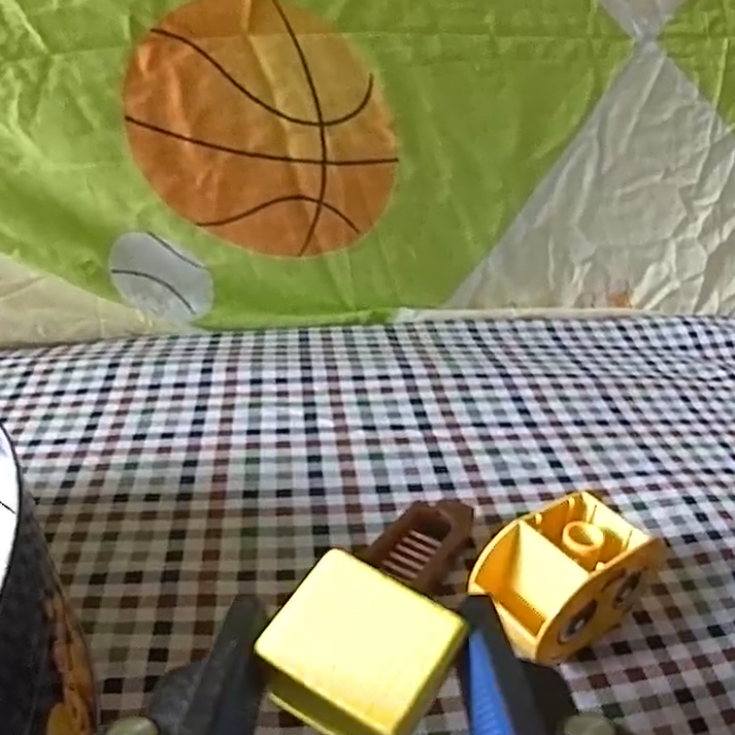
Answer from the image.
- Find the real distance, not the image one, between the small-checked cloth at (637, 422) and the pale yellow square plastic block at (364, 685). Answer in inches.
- Close to 10.9 inches.
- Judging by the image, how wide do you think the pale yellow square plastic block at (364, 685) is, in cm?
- 3.0 centimetres
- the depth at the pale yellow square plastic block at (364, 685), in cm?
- Depth: 9.8 centimetres.
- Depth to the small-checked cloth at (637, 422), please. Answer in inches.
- The small-checked cloth at (637, 422) sits about 12.7 inches away.
